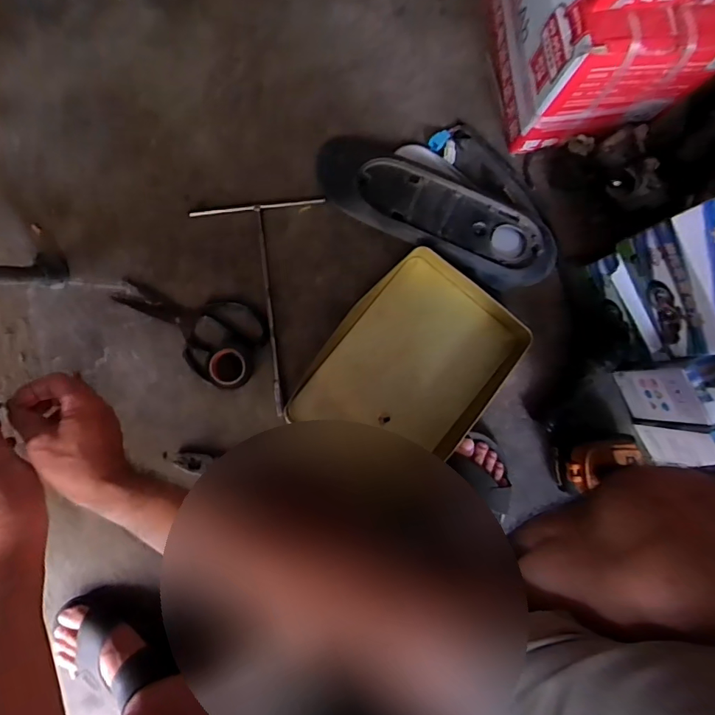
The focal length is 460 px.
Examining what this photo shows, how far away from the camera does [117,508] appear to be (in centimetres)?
37.6

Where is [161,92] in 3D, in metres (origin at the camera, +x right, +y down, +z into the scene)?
(-0.296, -0.401, 0.697)

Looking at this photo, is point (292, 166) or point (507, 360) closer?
point (507, 360)

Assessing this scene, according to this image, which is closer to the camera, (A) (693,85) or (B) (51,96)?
(A) (693,85)

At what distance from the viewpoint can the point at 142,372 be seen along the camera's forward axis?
2.179 feet

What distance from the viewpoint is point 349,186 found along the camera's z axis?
67.2 centimetres

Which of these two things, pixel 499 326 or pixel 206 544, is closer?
pixel 206 544

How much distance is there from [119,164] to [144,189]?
2.19 inches

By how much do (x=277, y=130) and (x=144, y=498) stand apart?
0.583 meters

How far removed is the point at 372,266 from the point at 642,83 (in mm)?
399

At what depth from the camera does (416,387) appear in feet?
2.172

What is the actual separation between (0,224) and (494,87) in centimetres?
76.1

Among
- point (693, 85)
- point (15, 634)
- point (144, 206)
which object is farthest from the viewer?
point (144, 206)

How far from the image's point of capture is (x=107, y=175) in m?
0.686

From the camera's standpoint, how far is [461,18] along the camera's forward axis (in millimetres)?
732

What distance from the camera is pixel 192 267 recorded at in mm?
680

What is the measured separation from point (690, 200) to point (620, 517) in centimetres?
60.2

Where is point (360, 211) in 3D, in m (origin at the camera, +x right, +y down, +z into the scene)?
(0.004, -0.216, 0.679)

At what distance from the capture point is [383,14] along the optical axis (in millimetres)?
707

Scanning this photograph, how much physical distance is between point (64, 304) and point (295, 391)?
0.356m

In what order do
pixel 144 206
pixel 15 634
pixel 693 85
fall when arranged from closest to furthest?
pixel 15 634 → pixel 693 85 → pixel 144 206

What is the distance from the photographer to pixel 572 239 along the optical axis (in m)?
0.682

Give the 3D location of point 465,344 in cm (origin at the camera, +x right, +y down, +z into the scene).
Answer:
(15.5, -1.9, 66.2)
